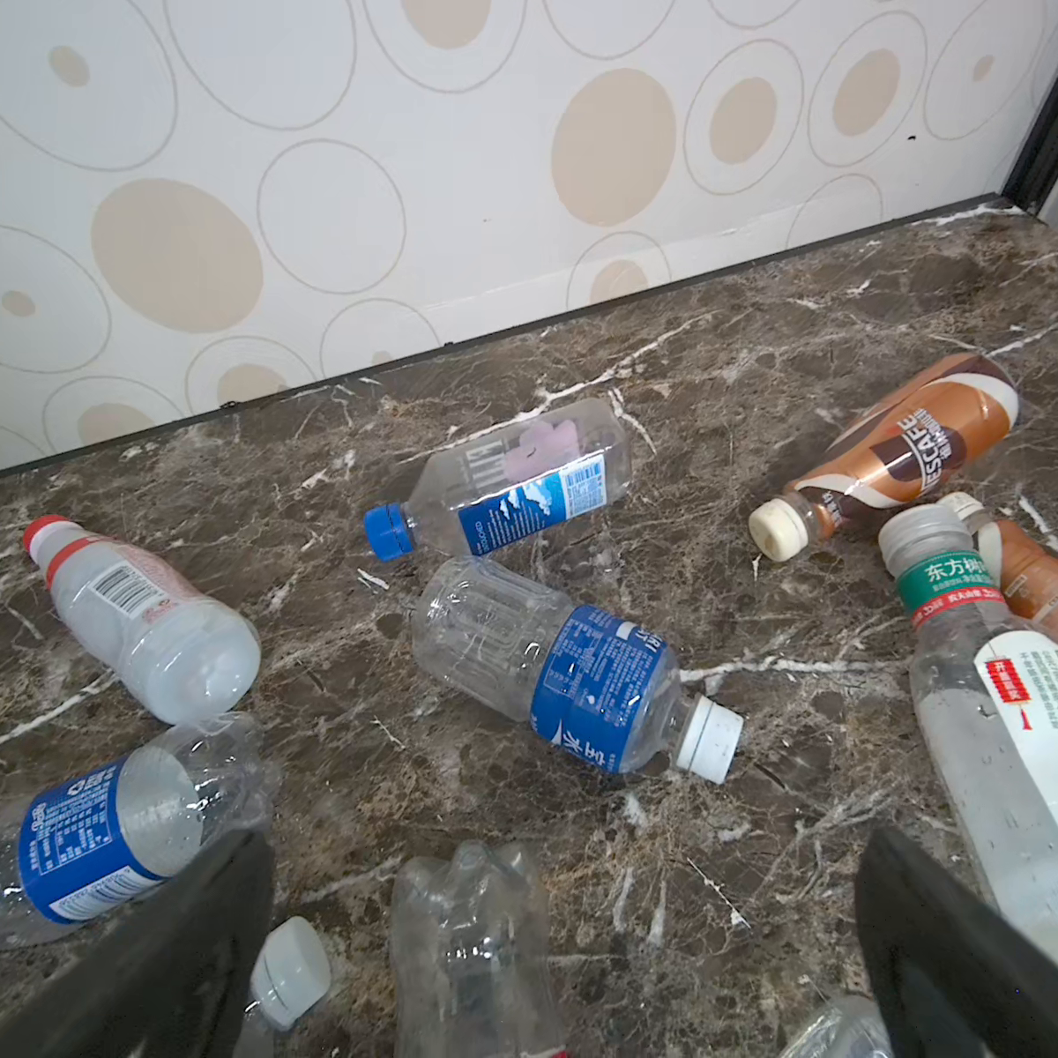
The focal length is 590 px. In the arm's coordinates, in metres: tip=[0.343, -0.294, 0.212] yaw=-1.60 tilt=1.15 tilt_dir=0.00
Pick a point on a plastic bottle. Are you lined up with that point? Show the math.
Plastic bottle: pixel (562, 666)
Going straight down, the gripper lands at: (577, 977)
Gap right in the image: about -0.002 m
Gap up in the image: about 0.102 m
Image right, in the arm's axes = (cos(yaw), sin(yaw)) = (cos(-1.60), sin(-1.60)) = (-0.029, -1.000)
Image up, in the arm's axes = (-sin(yaw), cos(yaw)) = (1.000, -0.029)
Move = gap right * image right + gap up * image up = -0.002 * (-0.029, -1.000) + 0.102 * (1.000, -0.029) = (0.102, -0.001) m
New position = tip + move = (0.343, -0.294) + (0.102, -0.001) = (0.445, -0.295) m
Distance to move = sqrt(0.102^2 + (-0.001)^2) = 0.102 m
Lined up (within 0.02 m)? 0.102 >= 0.02, so no
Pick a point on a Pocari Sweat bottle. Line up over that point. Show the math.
Pocari Sweat bottle: pixel (69, 850)
Going straight down, the gripper lands at: (577, 977)
Gap right in the image: about -0.208 m
Gap up in the image: about 0.039 m
Image right, in the arm's axes = (cos(yaw), sin(yaw)) = (cos(-1.60), sin(-1.60)) = (-0.029, -1.000)
Image up, in the arm's axes = (-sin(yaw), cos(yaw)) = (1.000, -0.029)
Move = gap right * image right + gap up * image up = -0.208 * (-0.029, -1.000) + 0.039 * (1.000, -0.029) = (0.045, 0.207) m
New position = tip + move = (0.343, -0.294) + (0.045, 0.207) = (0.388, -0.087) m
Distance to move = sqrt(0.045^2 + 0.207^2) = 0.212 m
Lined up to begin with (within 0.02 m)? 0.212 >= 0.02, so no
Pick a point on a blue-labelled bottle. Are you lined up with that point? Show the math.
Blue-labelled bottle: pixel (545, 468)
Going straight down, the gripper lands at: (577, 977)
Gap right in the image: about -0.011 m
Gap up in the image: about 0.222 m
Image right, in the arm's axes = (cos(yaw), sin(yaw)) = (cos(-1.60), sin(-1.60)) = (-0.029, -1.000)
Image up, in the arm's axes = (-sin(yaw), cos(yaw)) = (1.000, -0.029)
Move = gap right * image right + gap up * image up = -0.011 * (-0.029, -1.000) + 0.222 * (1.000, -0.029) = (0.222, 0.005) m
New position = tip + move = (0.343, -0.294) + (0.222, 0.005) = (0.565, -0.289) m
Distance to move = sqrt(0.222^2 + 0.005^2) = 0.222 m
Lined up (within 0.02 m)? 0.222 >= 0.02, so no
